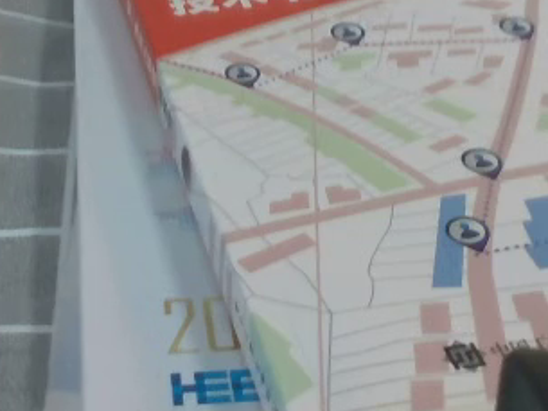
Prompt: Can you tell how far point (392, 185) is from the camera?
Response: Looks like 0.286 m.

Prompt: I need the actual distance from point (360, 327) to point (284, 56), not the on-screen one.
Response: It's about 0.110 m.

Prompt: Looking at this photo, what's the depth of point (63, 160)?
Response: Looks like 0.342 m.

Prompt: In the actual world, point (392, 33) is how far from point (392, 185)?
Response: I get 0.073 m.

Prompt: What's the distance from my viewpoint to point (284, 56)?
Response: It's 0.330 m away.

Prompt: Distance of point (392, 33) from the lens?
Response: The camera is 0.340 m from point (392, 33).

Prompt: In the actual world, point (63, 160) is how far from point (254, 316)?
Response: Around 0.118 m, point to point.

